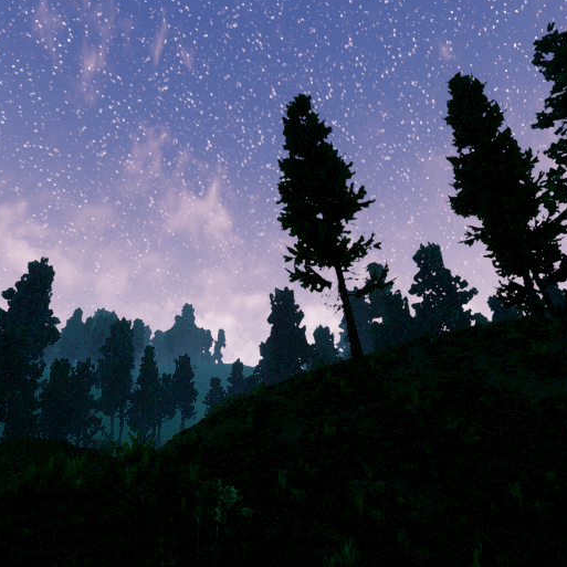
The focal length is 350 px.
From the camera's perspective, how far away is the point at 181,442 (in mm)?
10450

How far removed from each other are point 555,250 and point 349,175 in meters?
16.6

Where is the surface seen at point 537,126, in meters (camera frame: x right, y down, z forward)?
(41.84, -26.09, 56.91)

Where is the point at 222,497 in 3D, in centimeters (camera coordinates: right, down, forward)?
(-56, 197, 344)

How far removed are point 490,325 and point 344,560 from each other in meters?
11.6

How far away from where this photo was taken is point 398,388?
10.6m

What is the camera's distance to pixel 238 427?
10.2 m

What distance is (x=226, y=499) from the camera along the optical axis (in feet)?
11.5

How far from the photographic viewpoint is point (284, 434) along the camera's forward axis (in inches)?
375

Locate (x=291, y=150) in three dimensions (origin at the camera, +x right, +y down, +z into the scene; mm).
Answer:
(493, -8266, 21208)

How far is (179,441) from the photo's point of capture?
1066 cm

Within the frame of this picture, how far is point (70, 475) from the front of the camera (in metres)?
5.42

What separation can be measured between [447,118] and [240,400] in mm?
20835

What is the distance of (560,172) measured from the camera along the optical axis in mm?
50117

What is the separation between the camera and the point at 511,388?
9.11 m

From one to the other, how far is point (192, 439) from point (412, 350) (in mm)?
8076
